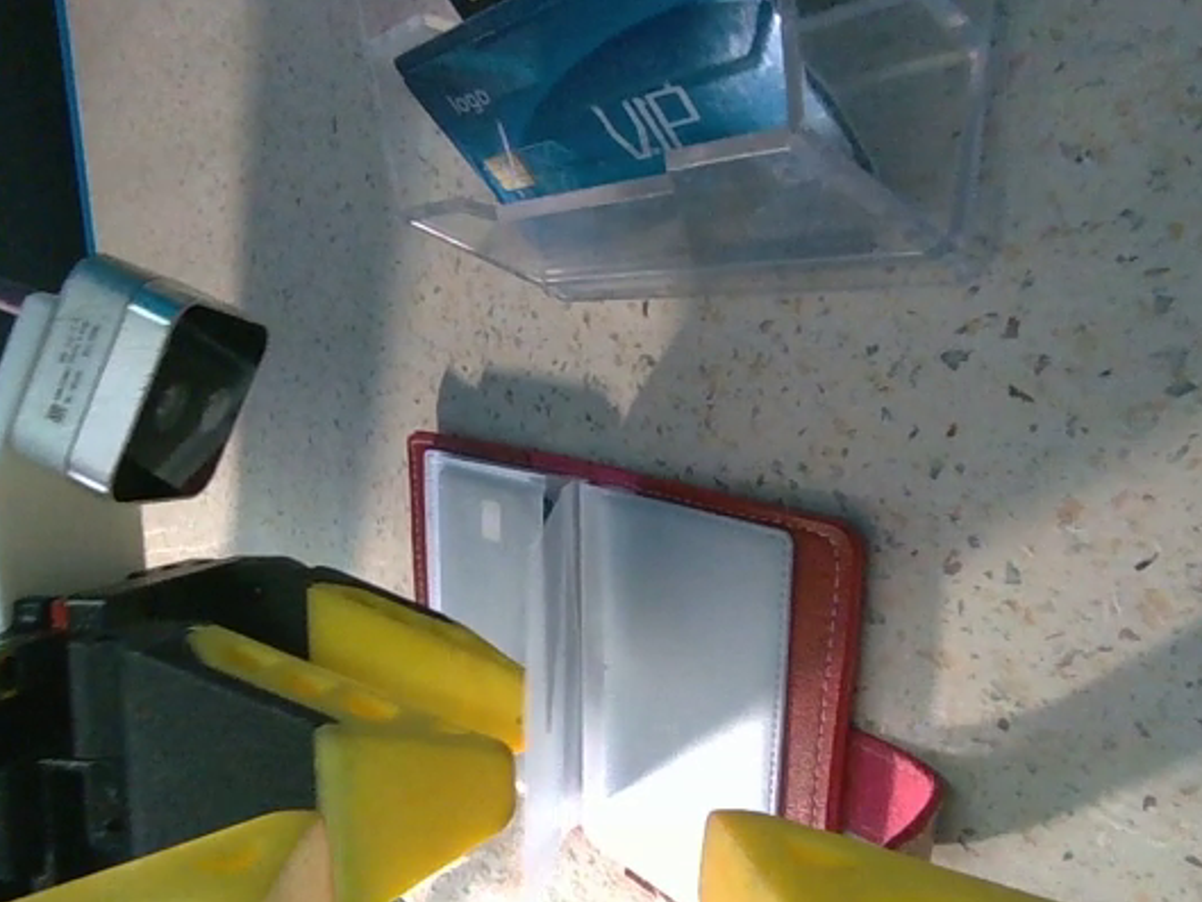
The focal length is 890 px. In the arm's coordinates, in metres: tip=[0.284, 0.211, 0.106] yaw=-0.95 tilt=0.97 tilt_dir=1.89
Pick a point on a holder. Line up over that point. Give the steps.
Holder: pixel (703, 655)
Spot straight below the gripper: (984, 655)
Gap right in the image ≈ -0.054 m
Gap up in the image ≈ -0.013 m
Image right, in the arm's axes = (cos(yaw), sin(yaw)) = (cos(-0.95), sin(-0.95)) = (0.582, -0.813)
Image up, in the arm's axes = (-sin(yaw), cos(yaw)) = (0.813, 0.582)
Move = gap right × image right + gap up × image up = -0.054 × (0.582, -0.813) + (-0.013) × (0.813, 0.582) = (-0.042, 0.036) m
New position = tip + move = (0.284, 0.211) + (-0.042, 0.036) = (0.242, 0.247) m
Length of the move = √((-0.042)² + 0.036²) = 0.055 m
Lined up to begin with (within 0.02 m)? 0.055 ≥ 0.02, so no
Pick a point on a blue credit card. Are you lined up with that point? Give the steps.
Blue credit card: pixel (601, 96)
Spot straight below the gripper: (984, 655)
Gap right in the image ≈ -0.055 m
Gap up in the image ≈ 0.093 m
Image right, in the arm's axes = (cos(yaw), sin(yaw)) = (cos(-0.95), sin(-0.95)) = (0.582, -0.813)
Image up, in the arm's axes = (-sin(yaw), cos(yaw)) = (0.813, 0.582)
Move = gap right × image right + gap up × image up = -0.055 × (0.582, -0.813) + 0.093 × (0.813, 0.582) = (0.044, 0.099) m
New position = tip + move = (0.284, 0.211) + (0.044, 0.099) = (0.328, 0.310) m
Length of the move = √(0.044² + 0.099²) = 0.108 m
Lined up (within 0.02 m)? 0.108 ≥ 0.02, so no
